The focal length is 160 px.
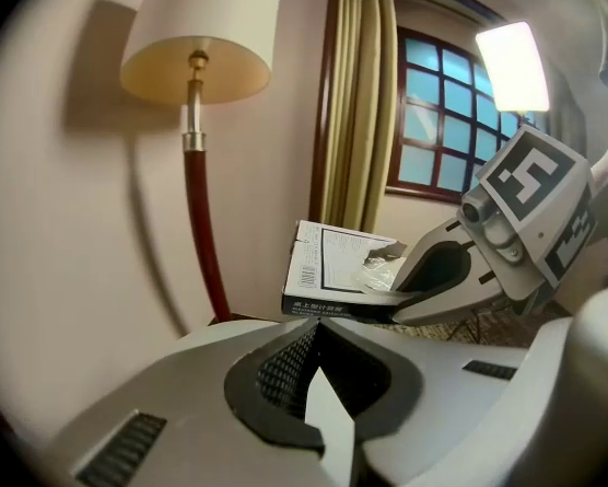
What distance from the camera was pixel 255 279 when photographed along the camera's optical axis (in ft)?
2.989

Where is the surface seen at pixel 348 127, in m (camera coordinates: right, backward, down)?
(0.185, -0.600, -0.500)

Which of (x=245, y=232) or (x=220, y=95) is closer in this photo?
(x=220, y=95)

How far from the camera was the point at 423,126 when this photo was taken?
0.697 meters

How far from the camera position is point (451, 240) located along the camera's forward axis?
0.392ft

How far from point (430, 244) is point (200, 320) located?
112.4 cm

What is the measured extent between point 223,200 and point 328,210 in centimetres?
51.2

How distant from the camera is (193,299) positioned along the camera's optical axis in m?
0.793

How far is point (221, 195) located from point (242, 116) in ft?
1.239

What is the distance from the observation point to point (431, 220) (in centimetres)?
88.9

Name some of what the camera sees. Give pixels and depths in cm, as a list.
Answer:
- box (338, 270): 17.1 cm

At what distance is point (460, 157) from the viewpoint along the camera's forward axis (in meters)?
0.712

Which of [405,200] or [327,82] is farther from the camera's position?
[405,200]

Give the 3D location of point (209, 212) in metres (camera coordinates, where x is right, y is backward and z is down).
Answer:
(-0.287, -0.463, -0.090)

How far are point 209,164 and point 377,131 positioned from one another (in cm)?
78.5

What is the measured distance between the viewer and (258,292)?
0.946m

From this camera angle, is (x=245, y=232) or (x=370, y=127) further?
(x=245, y=232)

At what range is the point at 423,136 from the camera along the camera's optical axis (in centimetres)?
72.1
